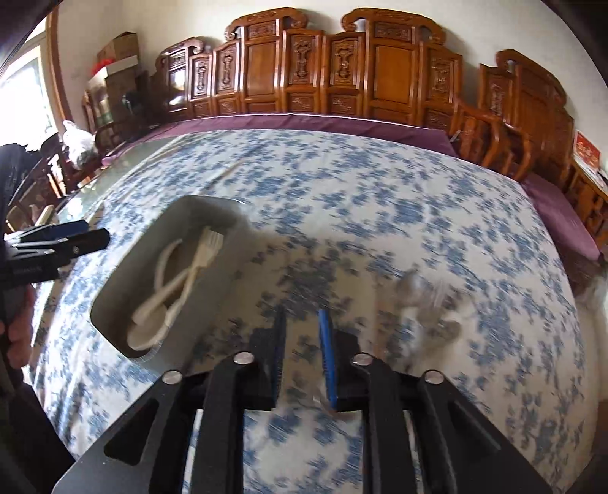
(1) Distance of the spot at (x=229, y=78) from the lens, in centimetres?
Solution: Approximately 105.8 centimetres
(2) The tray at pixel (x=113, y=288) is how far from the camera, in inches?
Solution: Approximately 8.0 inches
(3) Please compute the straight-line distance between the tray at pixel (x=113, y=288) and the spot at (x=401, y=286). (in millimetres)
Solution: Approximately 325 millimetres
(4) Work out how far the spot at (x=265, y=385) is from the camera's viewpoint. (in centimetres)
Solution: Approximately 6.6 centimetres
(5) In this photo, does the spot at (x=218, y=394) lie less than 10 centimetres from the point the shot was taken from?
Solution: Yes
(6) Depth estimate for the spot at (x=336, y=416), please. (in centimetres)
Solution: Approximately 15.9 centimetres
